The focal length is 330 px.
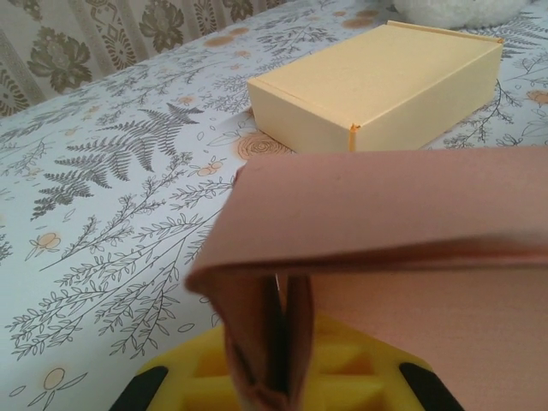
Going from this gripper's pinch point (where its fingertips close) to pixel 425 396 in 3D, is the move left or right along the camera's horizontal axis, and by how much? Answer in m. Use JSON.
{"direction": "right", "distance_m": 0.022}

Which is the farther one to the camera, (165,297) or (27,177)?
(27,177)

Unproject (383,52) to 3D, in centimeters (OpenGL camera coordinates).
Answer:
(7.8, 11.3, -24.3)

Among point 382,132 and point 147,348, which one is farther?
point 382,132

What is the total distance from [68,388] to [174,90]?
0.284 m

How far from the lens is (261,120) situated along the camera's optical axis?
25.1cm

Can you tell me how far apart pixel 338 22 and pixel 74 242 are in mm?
408

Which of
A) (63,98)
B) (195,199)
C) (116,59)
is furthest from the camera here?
(116,59)

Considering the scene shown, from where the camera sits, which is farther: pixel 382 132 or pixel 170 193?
pixel 170 193

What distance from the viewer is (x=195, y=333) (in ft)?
0.482

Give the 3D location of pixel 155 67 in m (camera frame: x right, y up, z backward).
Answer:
(-0.146, 0.167, -0.398)

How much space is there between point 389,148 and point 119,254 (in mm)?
169

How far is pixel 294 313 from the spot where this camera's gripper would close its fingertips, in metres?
0.020

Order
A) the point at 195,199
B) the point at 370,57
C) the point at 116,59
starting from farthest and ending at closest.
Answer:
the point at 116,59, the point at 370,57, the point at 195,199

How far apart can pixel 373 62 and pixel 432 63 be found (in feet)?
0.127

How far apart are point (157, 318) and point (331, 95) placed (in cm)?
15.9

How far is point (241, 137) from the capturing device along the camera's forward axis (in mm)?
260

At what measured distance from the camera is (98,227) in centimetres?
20.5

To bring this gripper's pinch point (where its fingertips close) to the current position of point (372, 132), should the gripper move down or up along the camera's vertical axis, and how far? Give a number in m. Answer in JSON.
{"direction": "up", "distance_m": 0.075}

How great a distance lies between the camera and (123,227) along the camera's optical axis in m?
0.202

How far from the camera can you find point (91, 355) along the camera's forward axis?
0.477 ft

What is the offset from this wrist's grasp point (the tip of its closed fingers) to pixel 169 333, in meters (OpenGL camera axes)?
(-0.050, -0.023, -0.055)

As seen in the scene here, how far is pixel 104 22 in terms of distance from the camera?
1.327 feet

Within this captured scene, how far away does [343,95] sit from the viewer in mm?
204

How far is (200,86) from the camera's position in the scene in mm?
340

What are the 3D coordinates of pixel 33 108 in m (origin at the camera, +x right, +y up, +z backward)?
(-0.260, 0.105, -0.353)

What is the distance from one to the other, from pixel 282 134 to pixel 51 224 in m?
0.163
